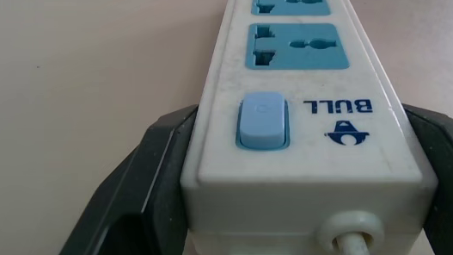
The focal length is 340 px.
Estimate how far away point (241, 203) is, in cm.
7.4
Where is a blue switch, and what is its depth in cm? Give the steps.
Location: (262, 127)
Edge pixels: (239, 121), (287, 121)
Span in pixels = 287 − 239 = 48 px
Real span ≈ 1.1 cm
Distance = focal length × real span / span in pixels = 340 × 1.1 / 48 = 7.8 cm
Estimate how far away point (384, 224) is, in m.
0.076
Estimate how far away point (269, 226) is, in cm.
7.9
